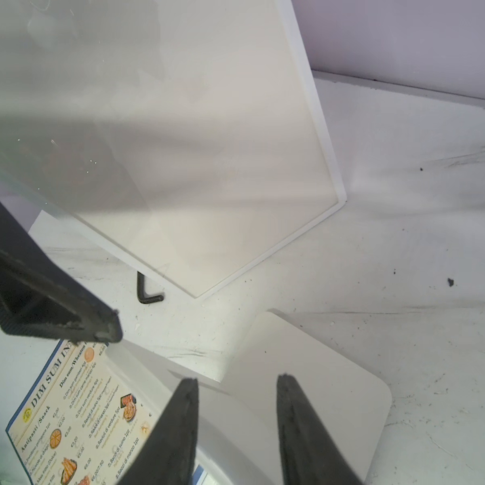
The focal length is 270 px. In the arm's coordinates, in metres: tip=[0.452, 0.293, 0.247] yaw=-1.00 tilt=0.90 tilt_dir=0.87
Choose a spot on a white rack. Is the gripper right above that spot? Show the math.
White rack: pixel (321, 377)
Where the gripper would land: (309, 367)
Error right in the image ≈ 0.012 m
Error up in the image ≈ -0.009 m
Image right, in the arm's axes = (cos(yaw), sin(yaw)) = (cos(-1.00), sin(-1.00)) = (0.540, -0.841)
Image up, in the arm's axes = (-sin(yaw), cos(yaw)) = (0.841, 0.540)
Move = error right * image right + error up * image up = 0.012 * (0.540, -0.841) + (-0.009) * (0.841, 0.540) = (-0.001, -0.015) m
Target = tip + move = (0.452, 0.293) + (-0.001, -0.015) = (0.451, 0.278) m
Length of the move = sqrt((-0.001)^2 + (-0.015)^2) = 0.015 m
Lined up (within 0.02 m)? 0.015 < 0.02, so yes
